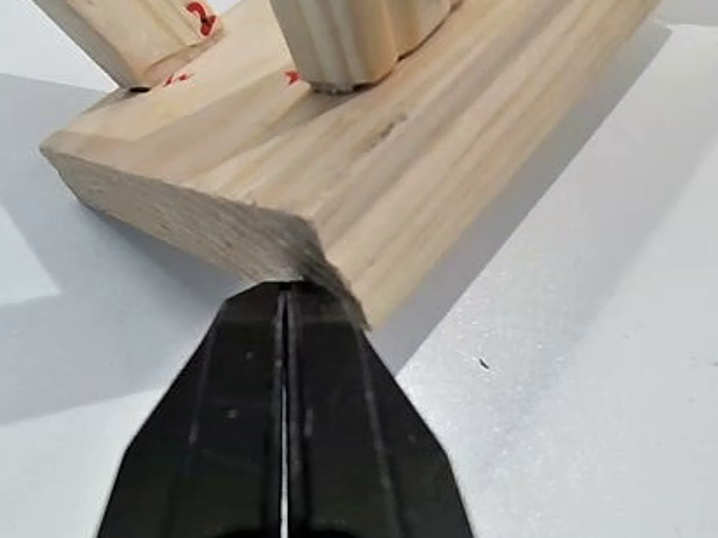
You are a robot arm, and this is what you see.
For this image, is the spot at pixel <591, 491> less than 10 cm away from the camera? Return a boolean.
False
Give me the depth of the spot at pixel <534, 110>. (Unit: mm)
The camera is separated from the spot at pixel <534, 110> by 113 mm.
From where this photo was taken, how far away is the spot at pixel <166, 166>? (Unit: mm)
The depth of the spot at pixel <166, 166> is 112 mm.
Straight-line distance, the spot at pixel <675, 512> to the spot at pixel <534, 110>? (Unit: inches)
The segment joining the spot at pixel <675, 512> and the spot at pixel <534, 110> has a length of 4.5 in.
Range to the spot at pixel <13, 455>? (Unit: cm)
The camera is separated from the spot at pixel <13, 455> by 13.9 cm.
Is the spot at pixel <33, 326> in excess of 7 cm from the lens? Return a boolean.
True
